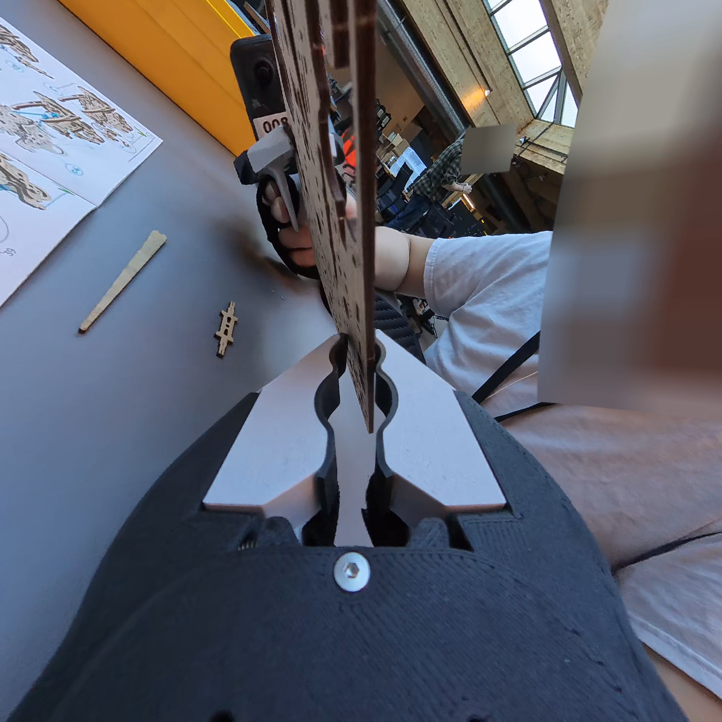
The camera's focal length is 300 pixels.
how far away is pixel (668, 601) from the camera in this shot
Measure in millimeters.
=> Around 214 mm.
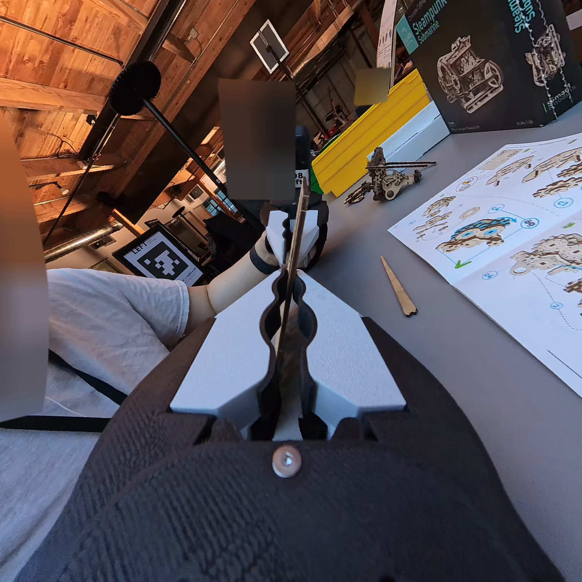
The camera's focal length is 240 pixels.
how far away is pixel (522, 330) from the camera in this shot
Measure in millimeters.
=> Around 121 mm.
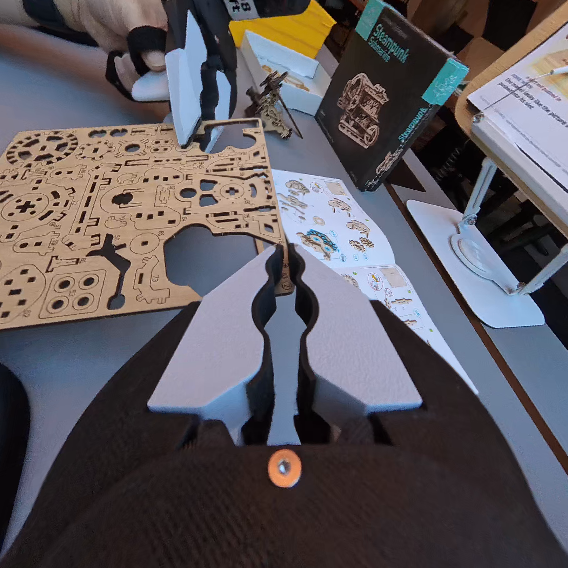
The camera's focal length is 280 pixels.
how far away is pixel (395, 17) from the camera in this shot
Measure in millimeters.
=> Around 329 mm.
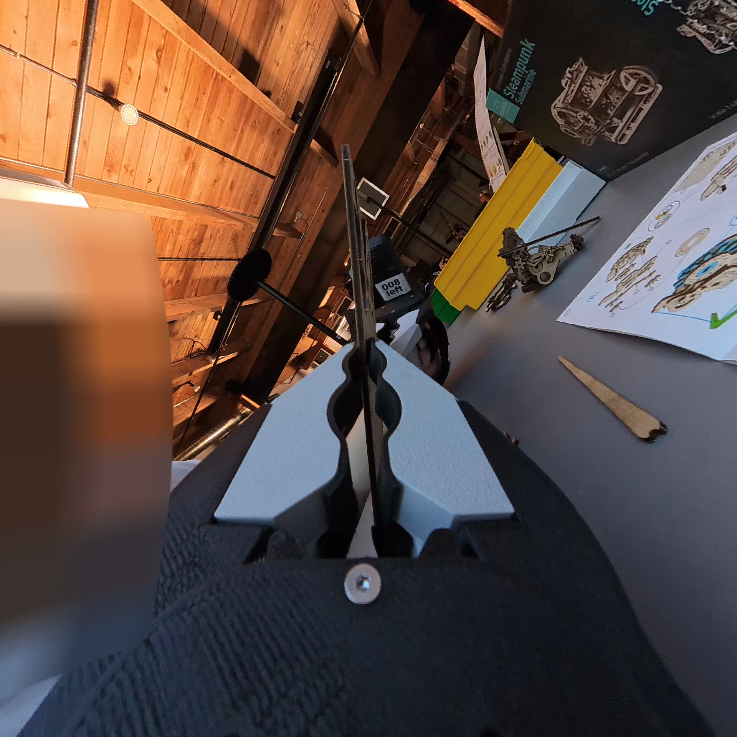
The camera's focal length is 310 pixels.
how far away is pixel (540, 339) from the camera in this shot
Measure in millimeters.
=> Around 261 mm.
